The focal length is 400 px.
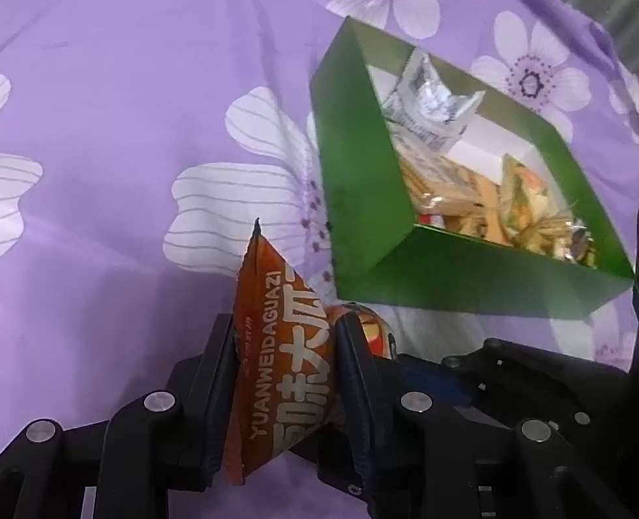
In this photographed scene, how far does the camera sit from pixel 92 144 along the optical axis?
0.592 ft

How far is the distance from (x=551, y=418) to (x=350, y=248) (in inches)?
5.04

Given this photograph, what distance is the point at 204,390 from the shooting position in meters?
0.09

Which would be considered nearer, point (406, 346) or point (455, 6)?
point (406, 346)

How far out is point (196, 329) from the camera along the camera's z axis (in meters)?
0.17

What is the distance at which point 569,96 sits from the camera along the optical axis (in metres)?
0.56

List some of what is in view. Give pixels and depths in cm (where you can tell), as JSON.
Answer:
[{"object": "panda packet", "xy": [375, 331]}, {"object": "orange sunflower-seed packet", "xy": [283, 364], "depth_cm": 10.8}, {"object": "purple flowered cloth", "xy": [109, 88], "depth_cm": 20.5}, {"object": "box", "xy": [457, 278], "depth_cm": 20.9}]

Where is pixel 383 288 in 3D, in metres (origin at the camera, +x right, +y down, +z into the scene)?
(0.033, 0.015, 0.208)

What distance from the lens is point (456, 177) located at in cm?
27.3

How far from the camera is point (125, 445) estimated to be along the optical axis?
64 mm

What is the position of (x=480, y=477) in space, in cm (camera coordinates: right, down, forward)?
(3.3, 4.5, 7.0)

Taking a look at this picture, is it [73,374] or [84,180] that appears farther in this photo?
[84,180]

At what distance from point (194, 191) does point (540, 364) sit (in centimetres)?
18.4

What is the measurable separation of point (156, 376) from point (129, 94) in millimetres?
168

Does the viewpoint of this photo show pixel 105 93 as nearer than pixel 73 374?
No

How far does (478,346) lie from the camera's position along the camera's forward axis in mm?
245

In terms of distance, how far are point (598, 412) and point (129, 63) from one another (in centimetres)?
31.6

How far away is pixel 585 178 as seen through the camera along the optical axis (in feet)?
1.09
